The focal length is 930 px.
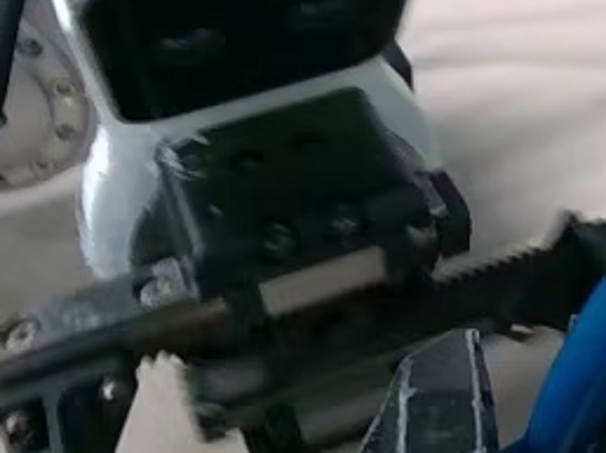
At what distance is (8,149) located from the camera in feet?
0.770

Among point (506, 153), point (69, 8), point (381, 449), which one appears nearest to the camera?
point (381, 449)

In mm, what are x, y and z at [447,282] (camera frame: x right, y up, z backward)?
(23, -9, -145)

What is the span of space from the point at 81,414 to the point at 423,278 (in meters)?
0.053

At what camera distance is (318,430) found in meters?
0.161

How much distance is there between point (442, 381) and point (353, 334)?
0.062 m

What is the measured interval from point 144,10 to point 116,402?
0.186 ft

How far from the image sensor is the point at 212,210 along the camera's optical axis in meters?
0.137

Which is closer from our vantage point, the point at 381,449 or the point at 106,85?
the point at 381,449

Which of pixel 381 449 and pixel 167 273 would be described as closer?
pixel 381 449

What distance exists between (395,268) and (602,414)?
0.222ft

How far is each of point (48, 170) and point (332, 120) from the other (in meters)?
0.119

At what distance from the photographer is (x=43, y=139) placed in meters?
0.234

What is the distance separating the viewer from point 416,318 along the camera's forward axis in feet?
0.464

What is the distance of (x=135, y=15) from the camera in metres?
0.108

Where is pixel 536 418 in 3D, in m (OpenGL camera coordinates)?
(0.019, -0.015, -0.072)

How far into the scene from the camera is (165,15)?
11.0 cm

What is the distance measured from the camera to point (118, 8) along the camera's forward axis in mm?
106

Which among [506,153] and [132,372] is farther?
[506,153]

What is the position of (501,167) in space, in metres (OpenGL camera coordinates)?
(0.052, 0.015, -0.239)

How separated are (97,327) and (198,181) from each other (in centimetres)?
2.5

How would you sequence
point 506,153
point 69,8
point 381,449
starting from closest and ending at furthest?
point 381,449
point 69,8
point 506,153

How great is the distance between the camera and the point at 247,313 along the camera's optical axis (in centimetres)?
13.4
